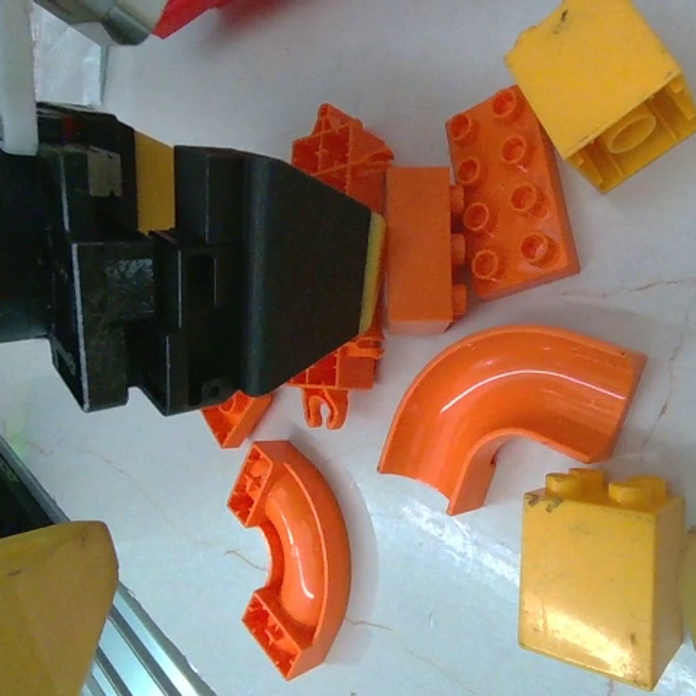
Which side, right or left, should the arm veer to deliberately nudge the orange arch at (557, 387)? right
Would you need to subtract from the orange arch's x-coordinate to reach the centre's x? yes
